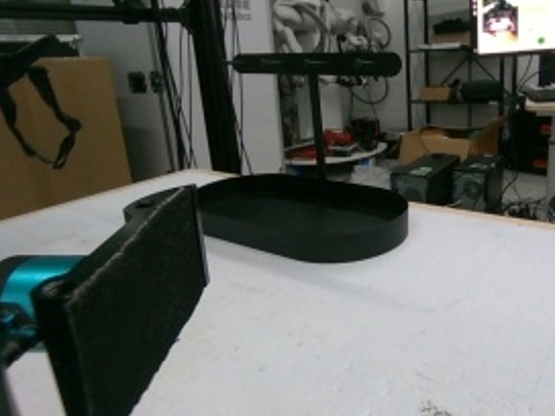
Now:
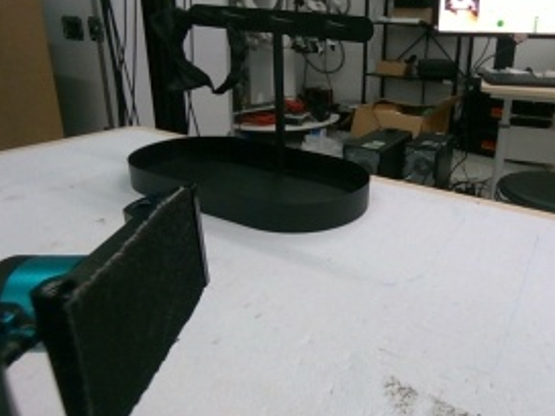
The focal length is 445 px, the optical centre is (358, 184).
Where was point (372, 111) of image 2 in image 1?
[418, 137]
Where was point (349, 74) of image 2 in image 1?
[394, 103]
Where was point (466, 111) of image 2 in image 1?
[513, 130]
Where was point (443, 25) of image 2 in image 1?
[483, 48]
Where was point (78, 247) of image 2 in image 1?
hidden
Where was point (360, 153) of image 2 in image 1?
[407, 181]
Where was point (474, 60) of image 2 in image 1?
[518, 78]
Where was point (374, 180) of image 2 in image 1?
[414, 207]
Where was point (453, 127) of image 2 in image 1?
[503, 147]
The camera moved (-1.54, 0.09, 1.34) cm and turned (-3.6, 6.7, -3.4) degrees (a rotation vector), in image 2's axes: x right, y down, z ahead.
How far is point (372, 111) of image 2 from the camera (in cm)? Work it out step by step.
Same point in image 1: (418, 137)
Lens distortion: small
Without the rotation = (418, 137) rotated by (3.6, -6.7, 3.4) degrees = (369, 111)
Disparity in x = 369 − 372 = -3 px, too small to triangulate
Depth by eye ≈ 279.5 cm
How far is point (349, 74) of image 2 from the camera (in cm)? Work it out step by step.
Same point in image 1: (394, 103)
Lens distortion: small
Without the rotation = (394, 103) rotated by (3.6, -6.7, 3.4) degrees = (348, 75)
Disparity in x = 348 − 349 = -1 px, too small to triangulate
Depth by eye ≈ 347.5 cm
